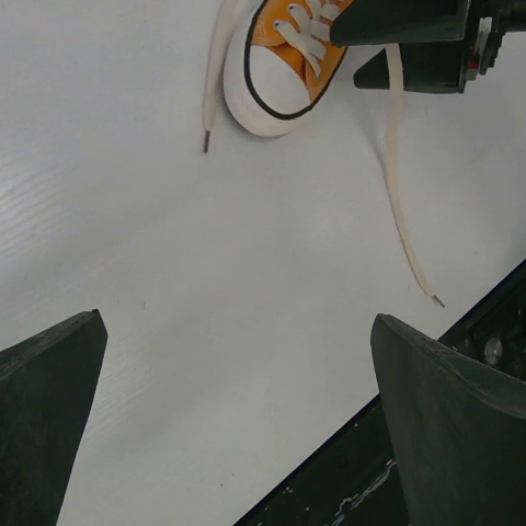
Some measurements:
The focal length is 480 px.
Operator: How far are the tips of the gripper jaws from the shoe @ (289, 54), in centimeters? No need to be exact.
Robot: 27 centimeters
